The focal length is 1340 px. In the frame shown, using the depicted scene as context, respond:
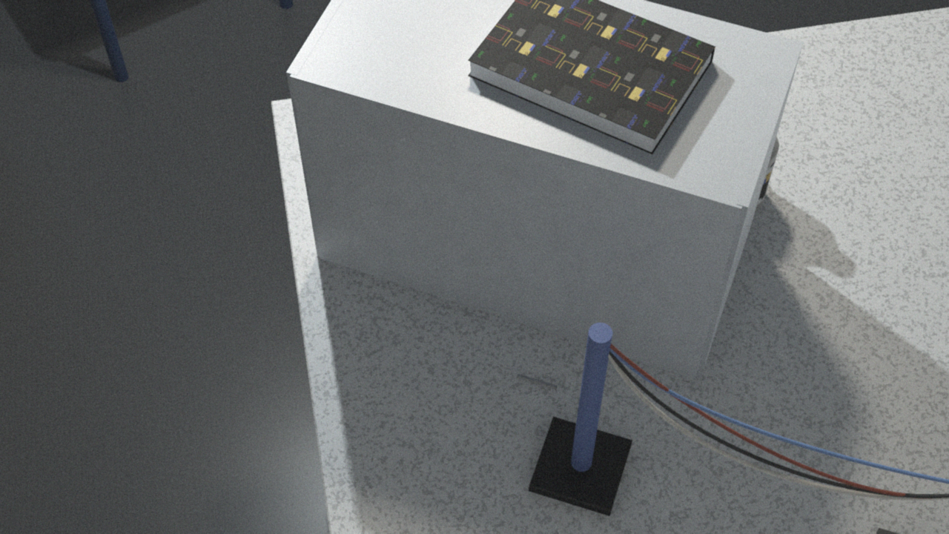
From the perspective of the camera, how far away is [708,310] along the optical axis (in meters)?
1.433

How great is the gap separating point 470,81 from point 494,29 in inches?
2.43

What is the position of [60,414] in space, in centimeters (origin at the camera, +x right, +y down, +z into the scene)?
(-70.5, 25.2, 227.9)

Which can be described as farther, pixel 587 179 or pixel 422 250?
pixel 422 250

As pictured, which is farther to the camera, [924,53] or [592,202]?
[924,53]

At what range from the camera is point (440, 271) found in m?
1.569

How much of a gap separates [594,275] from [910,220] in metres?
0.477

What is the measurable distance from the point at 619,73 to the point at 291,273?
121.3 centimetres

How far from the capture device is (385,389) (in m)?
1.544

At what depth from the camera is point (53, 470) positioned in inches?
87.37

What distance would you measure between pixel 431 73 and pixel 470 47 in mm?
55

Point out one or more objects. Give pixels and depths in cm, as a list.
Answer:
- book (594, 66): 135.6 cm

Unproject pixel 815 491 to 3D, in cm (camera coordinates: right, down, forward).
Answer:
(37.5, 24.6, 147.1)

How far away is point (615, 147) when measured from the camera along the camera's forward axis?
132.6cm

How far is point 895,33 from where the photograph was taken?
1868 mm

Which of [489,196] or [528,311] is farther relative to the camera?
[528,311]

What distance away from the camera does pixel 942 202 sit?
5.573 feet

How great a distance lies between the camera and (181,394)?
2.302m
